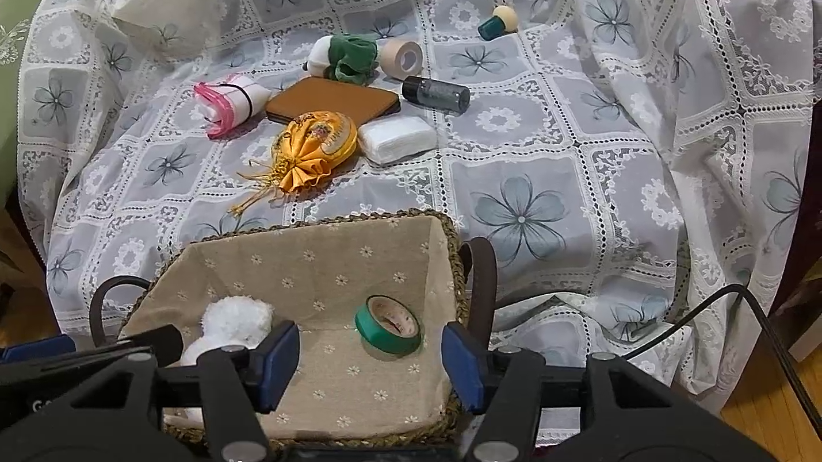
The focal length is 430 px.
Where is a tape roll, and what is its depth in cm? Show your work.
Location: (385, 322)
Opposite edges: (363, 305), (416, 348)
Size in pixels = √((416 - 363)² + (348 - 305)²) = 68 px
Real size ≈ 5.1 cm
Distance from the camera = focal length · real size / size in pixels = 430 · 5.1 / 68 = 32.2 cm
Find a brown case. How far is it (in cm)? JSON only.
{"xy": [363, 104], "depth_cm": 42.3}
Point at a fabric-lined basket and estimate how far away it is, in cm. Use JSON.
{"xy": [350, 389], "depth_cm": 30.0}
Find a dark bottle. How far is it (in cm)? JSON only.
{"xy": [424, 91], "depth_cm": 42.0}
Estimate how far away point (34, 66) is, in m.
0.44
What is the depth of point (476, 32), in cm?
53.8
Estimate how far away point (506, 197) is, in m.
0.32
